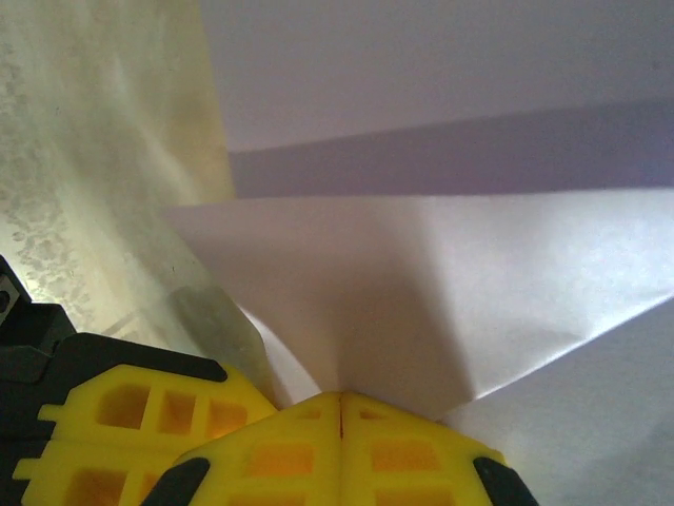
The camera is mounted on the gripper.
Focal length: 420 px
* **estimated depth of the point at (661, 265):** 45 mm.
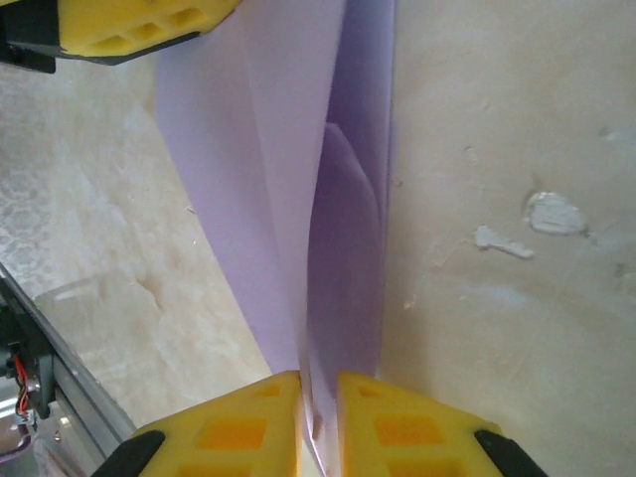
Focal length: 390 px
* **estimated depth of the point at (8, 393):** 380 mm.
